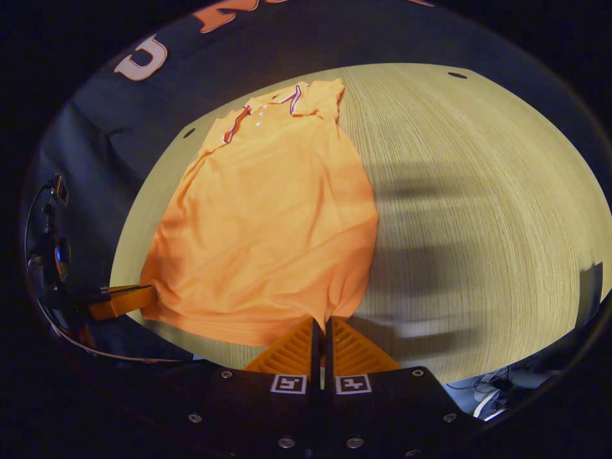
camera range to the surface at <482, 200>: 5.2 inches
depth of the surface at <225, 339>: 6.4 inches
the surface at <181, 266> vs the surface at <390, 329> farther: The surface at <181, 266>
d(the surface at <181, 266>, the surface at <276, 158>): 7.8 inches
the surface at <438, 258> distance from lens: 5.2 inches
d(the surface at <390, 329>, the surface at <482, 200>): 5.9 inches
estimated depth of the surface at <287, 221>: 7.7 inches
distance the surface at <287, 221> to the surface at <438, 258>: 5.5 inches
